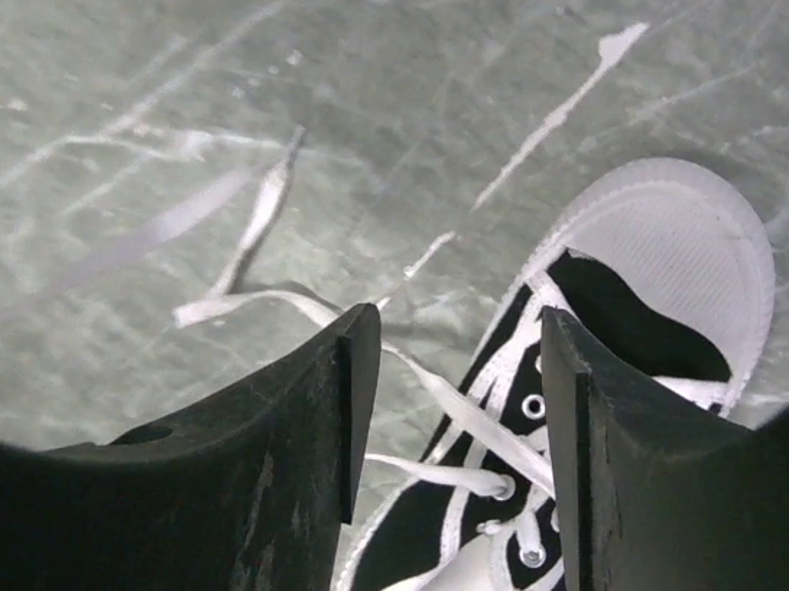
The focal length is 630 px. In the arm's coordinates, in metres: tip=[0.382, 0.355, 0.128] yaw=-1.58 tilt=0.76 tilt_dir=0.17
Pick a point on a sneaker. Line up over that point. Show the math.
Sneaker: pixel (684, 244)
Spot straight below the gripper: (520, 251)
Error right in the image: about 0.062 m
Error up in the image: about 0.010 m
Image right, in the arm's axes = (cos(yaw), sin(yaw)) = (cos(-1.58), sin(-1.58)) = (-0.009, -1.000)
Image up, in the arm's axes = (-sin(yaw), cos(yaw)) = (1.000, -0.009)
Move = error right * image right + error up * image up = 0.062 * (-0.009, -1.000) + 0.010 * (1.000, -0.009) = (0.009, -0.062) m
New position = tip + move = (0.382, 0.355) + (0.009, -0.062) = (0.391, 0.293) m
Length of the move = sqrt(0.009^2 + (-0.062)^2) = 0.063 m
Lined up to begin with (within 0.02 m)? 0.063 >= 0.02, so no
